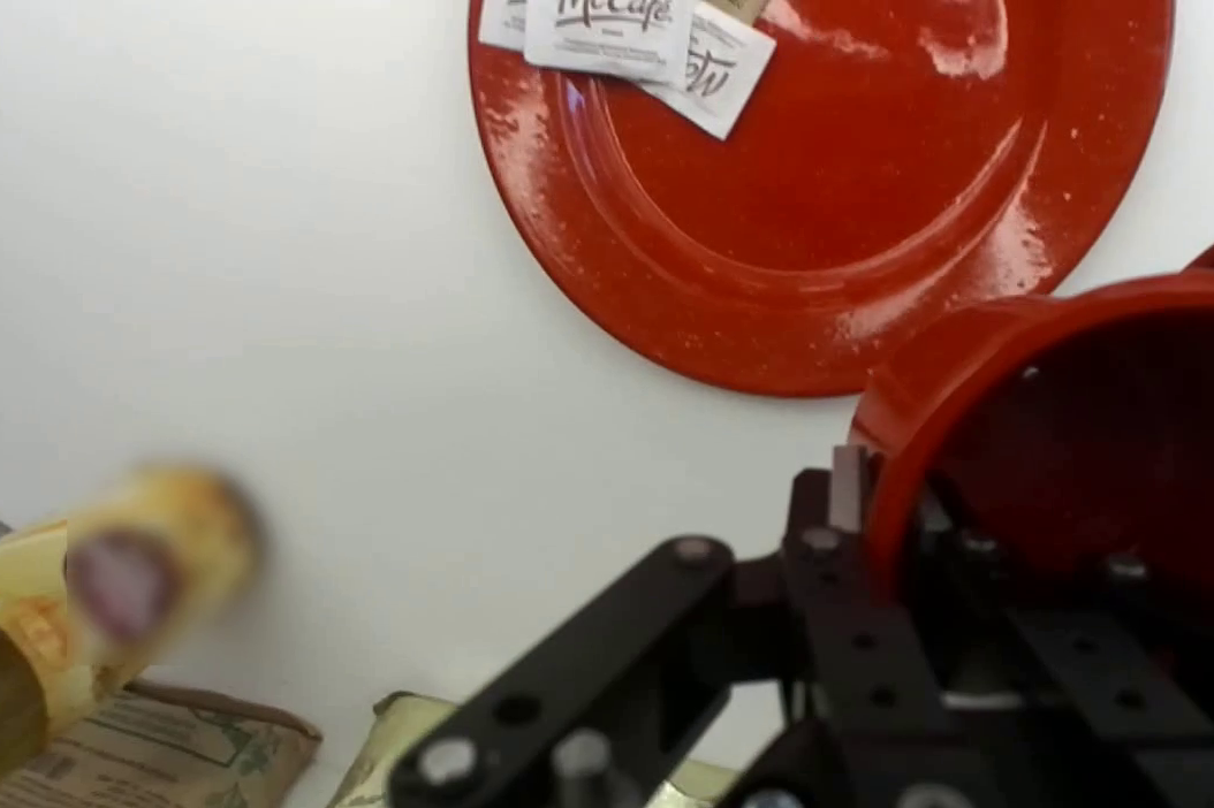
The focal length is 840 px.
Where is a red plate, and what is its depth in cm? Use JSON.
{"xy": [905, 193], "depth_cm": 34.8}
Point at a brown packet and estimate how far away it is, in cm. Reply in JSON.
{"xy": [183, 757], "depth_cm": 40.6}
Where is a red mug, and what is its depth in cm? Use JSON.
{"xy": [1182, 418], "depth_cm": 19.5}
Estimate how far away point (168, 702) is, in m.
0.437
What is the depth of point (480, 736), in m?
0.089
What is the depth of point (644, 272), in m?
0.358
